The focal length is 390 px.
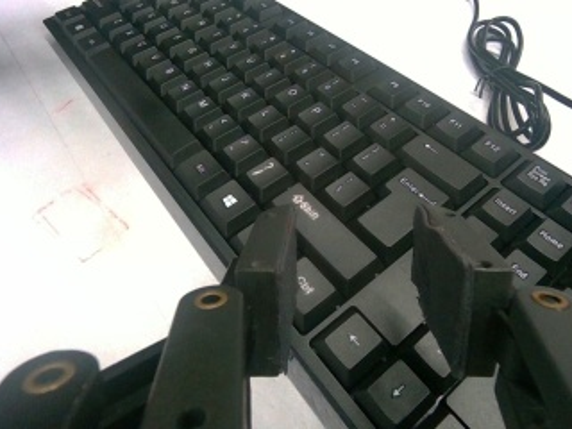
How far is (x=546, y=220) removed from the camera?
0.13 metres

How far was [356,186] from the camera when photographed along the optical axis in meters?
0.15

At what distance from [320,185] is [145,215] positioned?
82 millimetres

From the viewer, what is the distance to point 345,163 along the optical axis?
16.2 cm

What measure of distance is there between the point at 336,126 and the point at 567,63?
0.16 meters

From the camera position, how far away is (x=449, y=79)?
219mm

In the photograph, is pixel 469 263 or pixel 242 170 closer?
pixel 469 263

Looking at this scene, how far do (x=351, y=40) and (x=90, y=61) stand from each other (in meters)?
0.16

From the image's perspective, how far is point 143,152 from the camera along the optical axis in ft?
0.61

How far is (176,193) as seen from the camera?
0.17 m

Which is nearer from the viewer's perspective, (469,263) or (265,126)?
(469,263)

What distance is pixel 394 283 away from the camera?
0.13 metres

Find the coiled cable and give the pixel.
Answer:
(504, 81)

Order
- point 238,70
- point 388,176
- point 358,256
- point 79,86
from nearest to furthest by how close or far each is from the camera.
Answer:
point 358,256 → point 388,176 → point 238,70 → point 79,86

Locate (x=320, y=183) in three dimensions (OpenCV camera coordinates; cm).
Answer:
(1.4, -1.3, 15.6)

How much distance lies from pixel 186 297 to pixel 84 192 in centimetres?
14.7

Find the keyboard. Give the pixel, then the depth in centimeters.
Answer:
(238, 99), 19.1 centimeters

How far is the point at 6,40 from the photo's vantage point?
0.29 meters

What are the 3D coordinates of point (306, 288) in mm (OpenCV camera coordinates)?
(7, 25, 129)
